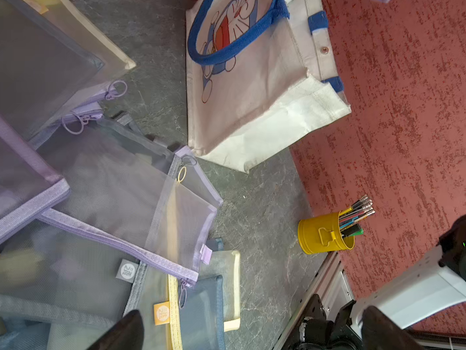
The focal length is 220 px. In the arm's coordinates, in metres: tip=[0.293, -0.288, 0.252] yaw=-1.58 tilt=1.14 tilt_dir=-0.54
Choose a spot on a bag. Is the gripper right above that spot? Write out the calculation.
Bag: pixel (265, 86)
Spot straight below the gripper: (105, 309)
Gap right in the image ≈ 0.091 m
Gap up in the image ≈ 0.254 m
Image right, in the arm's axes = (cos(yaw), sin(yaw)) = (cos(-1.58), sin(-1.58)) = (-0.009, -1.000)
Image up, in the arm's axes = (-sin(yaw), cos(yaw)) = (1.000, -0.009)
Move = gap right × image right + gap up × image up = 0.091 × (-0.009, -1.000) + 0.254 × (1.000, -0.009) = (0.253, -0.093) m
Goal = tip + move = (0.293, -0.288) + (0.253, -0.093) = (0.546, -0.381) m
Distance to move = √(0.253² + (-0.093)²) = 0.270 m
Lined up (within 0.02 m)? 0.270 ≥ 0.02, so no
